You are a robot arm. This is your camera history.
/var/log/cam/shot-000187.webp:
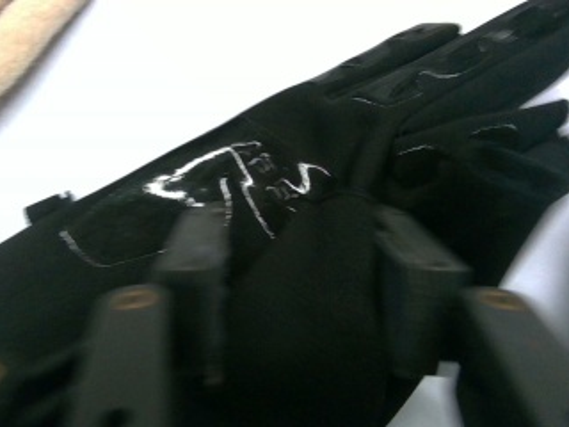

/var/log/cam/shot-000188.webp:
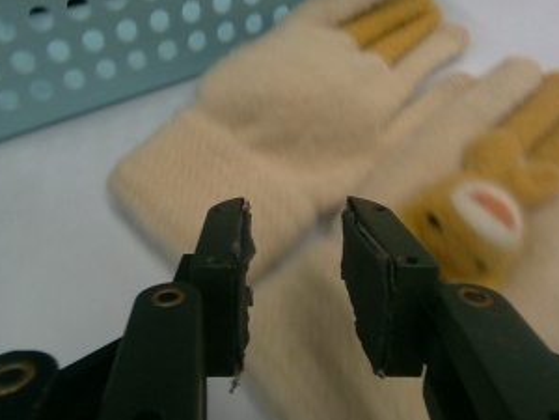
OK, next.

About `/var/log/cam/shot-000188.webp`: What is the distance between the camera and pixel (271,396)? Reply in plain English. Its depth is about 13 cm.
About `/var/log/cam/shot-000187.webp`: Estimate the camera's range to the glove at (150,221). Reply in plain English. Maybe 10 cm.
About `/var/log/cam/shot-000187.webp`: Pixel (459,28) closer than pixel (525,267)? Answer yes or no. No.
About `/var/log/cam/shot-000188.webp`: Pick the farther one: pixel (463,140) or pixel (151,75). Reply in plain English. I think pixel (151,75).
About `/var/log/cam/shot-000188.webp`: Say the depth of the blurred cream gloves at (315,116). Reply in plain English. The camera is 17 cm from the blurred cream gloves at (315,116).
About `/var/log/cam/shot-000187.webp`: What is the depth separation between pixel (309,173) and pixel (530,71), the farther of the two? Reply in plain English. By about 2 cm.
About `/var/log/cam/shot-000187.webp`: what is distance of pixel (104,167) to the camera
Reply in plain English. It's roughly 13 cm from the lens.
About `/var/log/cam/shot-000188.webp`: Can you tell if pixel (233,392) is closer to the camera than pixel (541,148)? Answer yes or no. Yes.
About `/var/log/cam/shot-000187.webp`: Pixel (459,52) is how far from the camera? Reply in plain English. 13 cm.
